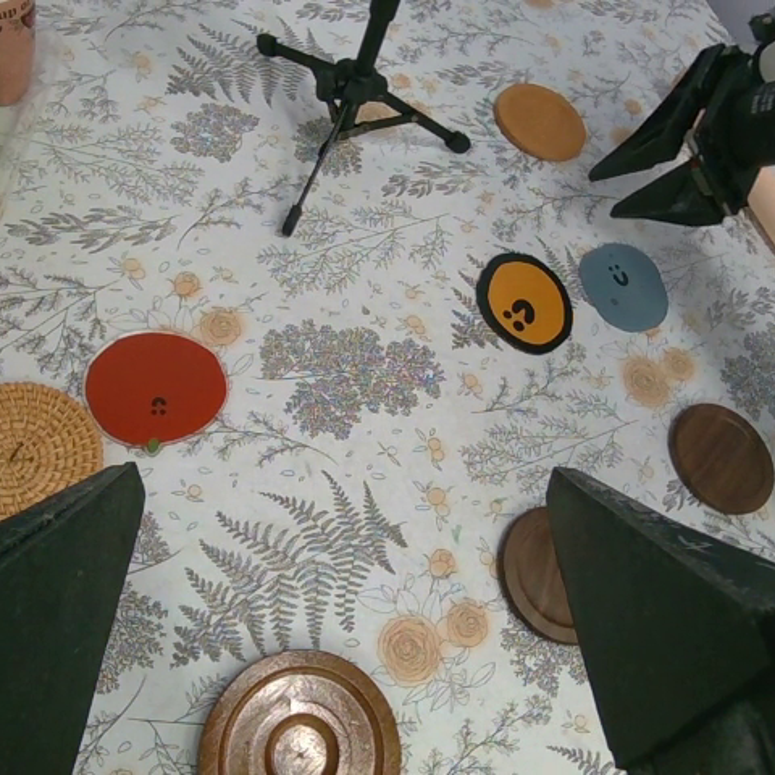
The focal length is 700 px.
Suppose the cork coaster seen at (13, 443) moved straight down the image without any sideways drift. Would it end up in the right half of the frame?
No.

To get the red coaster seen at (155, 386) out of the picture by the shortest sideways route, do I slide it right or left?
Left.

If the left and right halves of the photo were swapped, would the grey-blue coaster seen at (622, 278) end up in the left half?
Yes.

